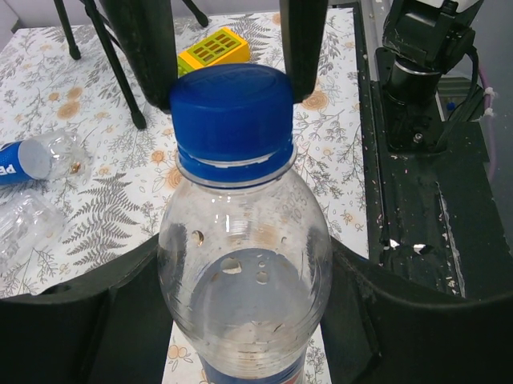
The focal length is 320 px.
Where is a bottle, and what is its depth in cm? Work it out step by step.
Location: (52, 155)
Edge pixels: (38, 136), (45, 179)
Span in pixels = √((45 - 38)² + (179 - 136)²) = 44 px
Real span ≈ 6.1 cm
Distance from the camera = focal length × real span / span in pixels = 320 × 6.1 / 44 = 44.4 cm
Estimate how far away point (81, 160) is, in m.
0.46
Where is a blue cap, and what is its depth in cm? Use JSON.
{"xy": [230, 108], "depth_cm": 6.5}
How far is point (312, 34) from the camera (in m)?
0.06
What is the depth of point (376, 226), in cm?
36.0
